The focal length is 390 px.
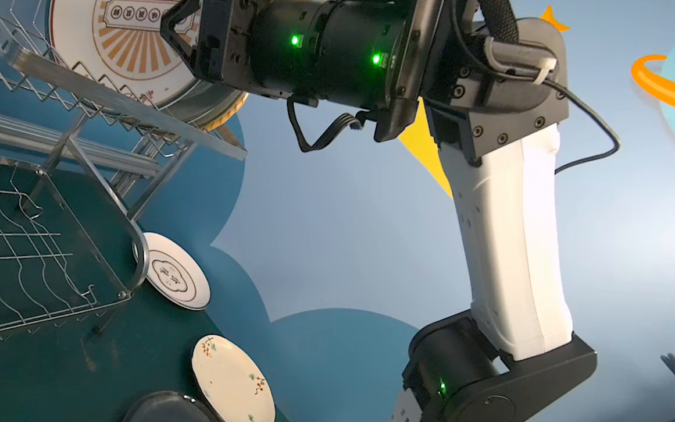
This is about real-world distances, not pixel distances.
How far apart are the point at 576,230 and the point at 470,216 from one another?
523mm

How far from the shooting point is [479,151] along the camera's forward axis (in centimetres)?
27.2

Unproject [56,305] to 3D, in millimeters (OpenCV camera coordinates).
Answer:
(-375, 117, 449)

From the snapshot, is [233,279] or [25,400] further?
[233,279]

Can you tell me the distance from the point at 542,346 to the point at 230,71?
31.0cm

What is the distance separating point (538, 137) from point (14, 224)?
24.20 inches

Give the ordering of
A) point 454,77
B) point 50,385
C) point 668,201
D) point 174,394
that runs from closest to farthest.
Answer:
1. point 454,77
2. point 50,385
3. point 174,394
4. point 668,201

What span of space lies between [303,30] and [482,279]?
21.6 centimetres

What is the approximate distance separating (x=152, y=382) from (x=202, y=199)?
0.430 meters

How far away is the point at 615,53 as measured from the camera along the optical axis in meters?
0.757

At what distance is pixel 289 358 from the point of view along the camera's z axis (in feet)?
2.647

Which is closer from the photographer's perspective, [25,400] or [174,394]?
[25,400]

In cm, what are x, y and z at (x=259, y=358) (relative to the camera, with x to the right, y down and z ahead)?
(-17.3, 30.3, 81.4)

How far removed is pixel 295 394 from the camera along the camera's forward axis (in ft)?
2.627

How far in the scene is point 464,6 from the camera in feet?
0.781

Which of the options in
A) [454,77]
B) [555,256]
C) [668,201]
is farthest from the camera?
[668,201]

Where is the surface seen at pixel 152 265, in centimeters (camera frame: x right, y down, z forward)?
(-36.1, 9.9, 70.0)

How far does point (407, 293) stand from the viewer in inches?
30.99

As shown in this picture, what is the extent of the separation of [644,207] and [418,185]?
12.90 inches

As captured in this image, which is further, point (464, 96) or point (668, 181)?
point (668, 181)

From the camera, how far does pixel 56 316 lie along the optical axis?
427mm

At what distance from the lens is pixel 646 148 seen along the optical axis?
0.741m

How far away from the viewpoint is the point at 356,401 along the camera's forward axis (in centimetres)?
78.8
